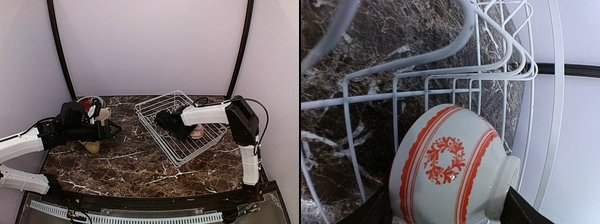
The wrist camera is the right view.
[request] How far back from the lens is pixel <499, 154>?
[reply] Looks like 90 mm.
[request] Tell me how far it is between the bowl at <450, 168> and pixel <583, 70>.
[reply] Somewhere around 582 mm.
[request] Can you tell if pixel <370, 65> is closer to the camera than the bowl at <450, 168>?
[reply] no
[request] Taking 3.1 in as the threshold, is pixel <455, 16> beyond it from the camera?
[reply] yes
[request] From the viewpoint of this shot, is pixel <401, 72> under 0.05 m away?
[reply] no
